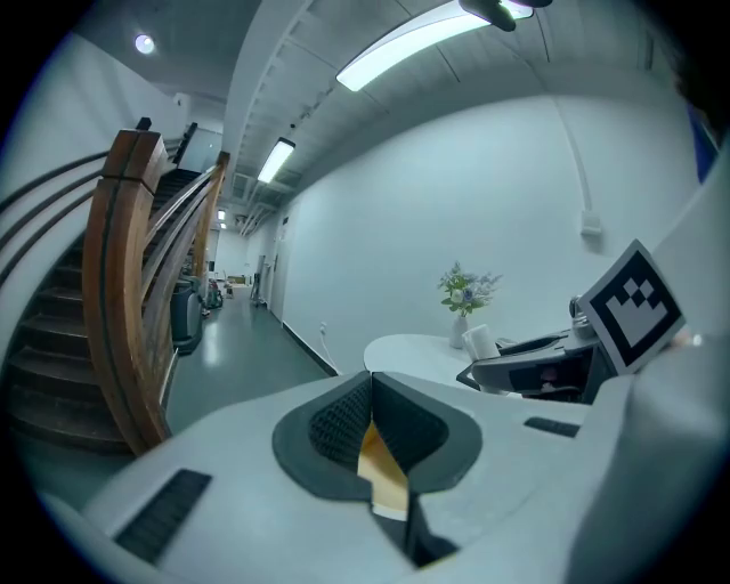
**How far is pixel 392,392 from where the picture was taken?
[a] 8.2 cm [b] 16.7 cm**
[a] 8.2 cm

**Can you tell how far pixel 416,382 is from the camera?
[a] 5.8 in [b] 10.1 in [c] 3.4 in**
[c] 3.4 in

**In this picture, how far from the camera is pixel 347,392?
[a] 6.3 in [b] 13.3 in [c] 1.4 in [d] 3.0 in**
[d] 3.0 in

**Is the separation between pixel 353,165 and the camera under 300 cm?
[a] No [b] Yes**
[b] Yes

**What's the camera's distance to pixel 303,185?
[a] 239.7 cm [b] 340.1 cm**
[a] 239.7 cm

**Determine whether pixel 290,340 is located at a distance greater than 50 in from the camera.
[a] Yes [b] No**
[a] Yes

